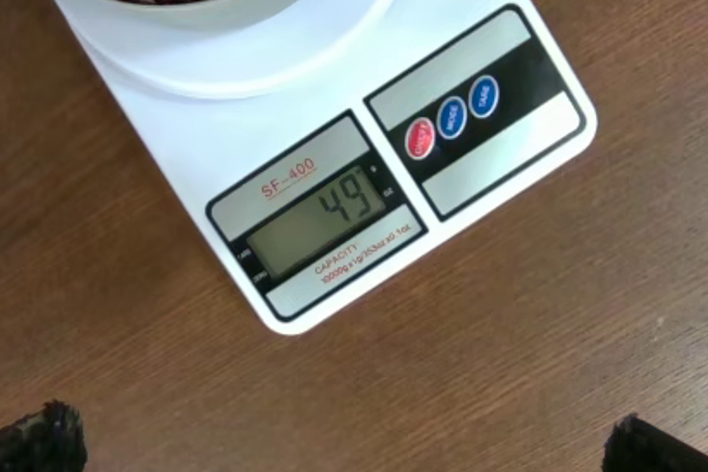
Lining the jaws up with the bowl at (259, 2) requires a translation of 3 centimetres to the left and 6 centimetres up.
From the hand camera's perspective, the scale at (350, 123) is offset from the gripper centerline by 2 centimetres up.
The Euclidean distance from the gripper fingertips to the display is 13 centimetres.
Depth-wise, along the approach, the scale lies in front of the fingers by 14 centimetres.
